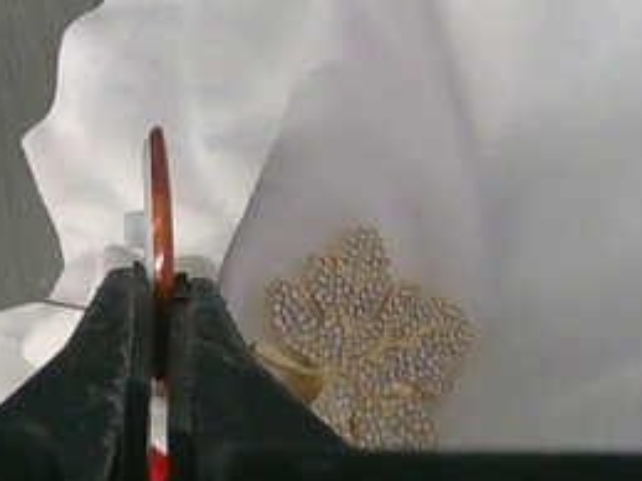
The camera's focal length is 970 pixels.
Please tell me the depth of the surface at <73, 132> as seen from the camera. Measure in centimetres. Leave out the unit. 29.4
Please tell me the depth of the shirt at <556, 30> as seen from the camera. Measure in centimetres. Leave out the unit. 18.8
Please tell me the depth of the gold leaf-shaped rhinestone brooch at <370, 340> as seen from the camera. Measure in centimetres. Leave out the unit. 18.7
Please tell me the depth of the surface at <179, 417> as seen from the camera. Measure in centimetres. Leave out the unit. 9.0
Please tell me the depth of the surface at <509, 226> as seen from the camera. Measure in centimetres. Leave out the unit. 18.9
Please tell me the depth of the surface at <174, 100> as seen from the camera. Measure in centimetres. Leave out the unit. 26.3
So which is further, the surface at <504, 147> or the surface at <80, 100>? surface at <80, 100>
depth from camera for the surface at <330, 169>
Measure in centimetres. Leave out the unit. 19.5
